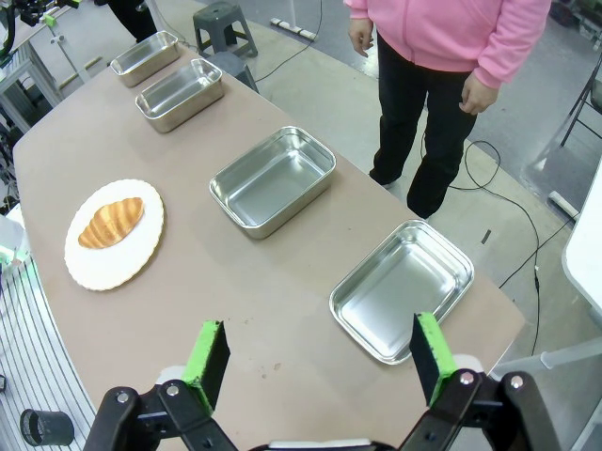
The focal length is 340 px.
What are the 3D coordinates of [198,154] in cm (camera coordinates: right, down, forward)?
(-19.9, -15.1, 62.1)

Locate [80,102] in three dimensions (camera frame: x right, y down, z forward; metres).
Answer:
(-0.627, -0.369, 0.767)

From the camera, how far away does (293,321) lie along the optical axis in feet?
1.52

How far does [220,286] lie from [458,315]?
356 millimetres

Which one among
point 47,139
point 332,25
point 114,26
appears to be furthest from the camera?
point 114,26

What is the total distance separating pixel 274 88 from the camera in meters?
2.06

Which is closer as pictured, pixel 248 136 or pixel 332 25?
pixel 248 136

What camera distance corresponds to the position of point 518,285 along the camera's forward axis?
1321 millimetres

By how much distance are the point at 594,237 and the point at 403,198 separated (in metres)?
1.14

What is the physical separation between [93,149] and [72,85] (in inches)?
91.90

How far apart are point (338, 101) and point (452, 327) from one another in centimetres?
177.7

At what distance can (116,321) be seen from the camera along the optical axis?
1.583ft

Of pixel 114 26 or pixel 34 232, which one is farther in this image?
pixel 114 26

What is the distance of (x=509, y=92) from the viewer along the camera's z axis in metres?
1.87

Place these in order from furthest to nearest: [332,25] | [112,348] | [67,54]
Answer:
[332,25], [67,54], [112,348]

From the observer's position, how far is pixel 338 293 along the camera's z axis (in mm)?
437

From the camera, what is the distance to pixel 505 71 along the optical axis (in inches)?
23.03

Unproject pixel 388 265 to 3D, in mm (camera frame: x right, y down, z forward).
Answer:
(126, 48, 483)

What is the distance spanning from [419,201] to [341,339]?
106.2cm

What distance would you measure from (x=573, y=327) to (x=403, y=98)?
1309 mm

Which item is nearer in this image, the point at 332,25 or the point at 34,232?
the point at 34,232

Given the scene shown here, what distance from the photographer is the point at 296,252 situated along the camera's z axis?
0.51 m

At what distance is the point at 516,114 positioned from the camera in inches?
69.88
